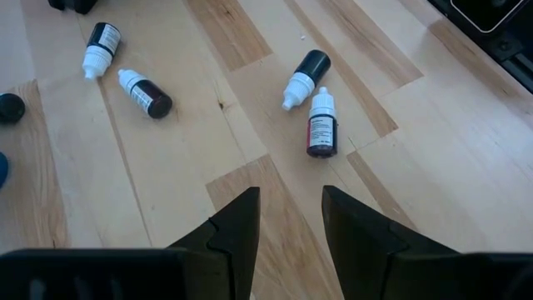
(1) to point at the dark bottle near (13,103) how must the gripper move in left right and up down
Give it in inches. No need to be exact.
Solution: 8 inches left and 1 inch up
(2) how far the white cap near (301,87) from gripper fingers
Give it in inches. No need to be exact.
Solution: 4 inches
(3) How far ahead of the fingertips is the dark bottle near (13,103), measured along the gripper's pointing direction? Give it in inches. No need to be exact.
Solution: 4 inches
